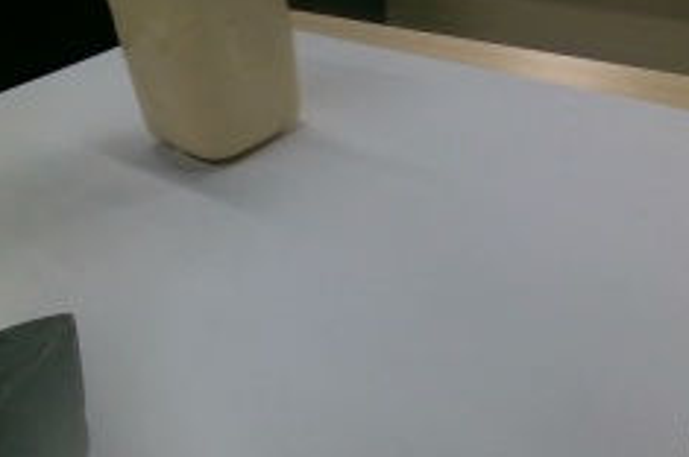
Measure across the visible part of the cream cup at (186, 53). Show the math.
Real size ≈ 9.3 cm
Edges: (127, 61), (290, 40)
Size in the image = √((290 − 127)² + (61 − 40)²) = 164 px
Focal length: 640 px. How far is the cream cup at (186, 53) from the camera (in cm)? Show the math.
Depth = focal length × real size ÷ size in the image = 640 × 9.3 ÷ 164 = 36.3 cm
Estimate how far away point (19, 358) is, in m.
0.076
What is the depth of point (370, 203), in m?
0.326
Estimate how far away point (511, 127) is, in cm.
37.5
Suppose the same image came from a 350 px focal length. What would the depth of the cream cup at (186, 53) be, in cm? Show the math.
Depth = focal length × real size ÷ size in the image = 350 × 9.3 ÷ 164 = 19.8 cm
